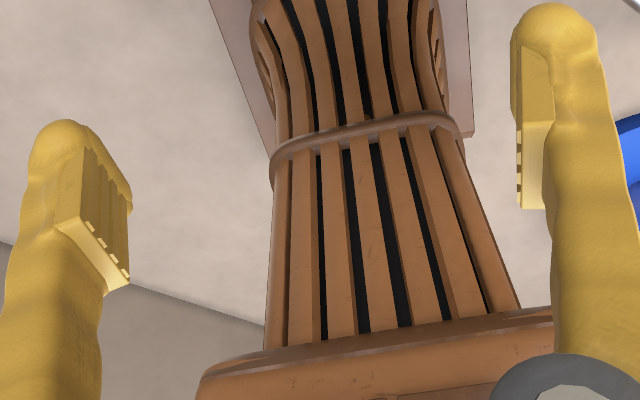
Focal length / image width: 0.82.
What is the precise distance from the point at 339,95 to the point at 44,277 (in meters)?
0.71

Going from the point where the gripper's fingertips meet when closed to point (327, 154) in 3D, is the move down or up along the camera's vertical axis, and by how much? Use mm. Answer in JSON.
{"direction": "up", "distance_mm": 34}

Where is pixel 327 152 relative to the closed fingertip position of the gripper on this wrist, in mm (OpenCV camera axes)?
(14, -37, 523)

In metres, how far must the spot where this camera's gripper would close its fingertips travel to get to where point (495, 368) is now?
0.32

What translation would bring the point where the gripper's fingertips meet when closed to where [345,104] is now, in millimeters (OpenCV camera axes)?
(40, -109, 592)

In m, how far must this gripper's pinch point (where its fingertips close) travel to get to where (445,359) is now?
0.31

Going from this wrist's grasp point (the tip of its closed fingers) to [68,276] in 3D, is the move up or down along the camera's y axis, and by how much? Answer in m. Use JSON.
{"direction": "down", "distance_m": 0.037}

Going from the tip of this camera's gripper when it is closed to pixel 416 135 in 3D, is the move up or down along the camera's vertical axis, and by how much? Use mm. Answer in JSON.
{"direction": "up", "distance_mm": 56}

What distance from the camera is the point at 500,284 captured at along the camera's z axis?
470mm

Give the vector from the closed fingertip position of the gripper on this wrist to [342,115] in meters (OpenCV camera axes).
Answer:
(0.036, -0.097, 0.613)

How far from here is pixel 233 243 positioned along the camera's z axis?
1.58m

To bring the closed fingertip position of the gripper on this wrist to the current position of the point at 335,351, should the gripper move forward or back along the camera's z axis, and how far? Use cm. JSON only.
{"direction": "forward", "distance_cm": 28.9}

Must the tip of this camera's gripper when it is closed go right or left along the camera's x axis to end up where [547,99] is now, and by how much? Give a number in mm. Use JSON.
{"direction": "right", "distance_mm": 46}

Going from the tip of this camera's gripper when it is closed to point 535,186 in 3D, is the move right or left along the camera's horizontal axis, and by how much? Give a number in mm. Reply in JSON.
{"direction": "right", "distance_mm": 46}

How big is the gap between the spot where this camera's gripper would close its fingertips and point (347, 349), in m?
0.32

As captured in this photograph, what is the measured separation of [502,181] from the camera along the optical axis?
1.44 meters

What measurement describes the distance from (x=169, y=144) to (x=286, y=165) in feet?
2.44

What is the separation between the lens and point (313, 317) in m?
0.48

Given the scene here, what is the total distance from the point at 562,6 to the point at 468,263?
1.293 feet

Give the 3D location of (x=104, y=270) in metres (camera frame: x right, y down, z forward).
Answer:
(-0.047, 0.015, 0.114)
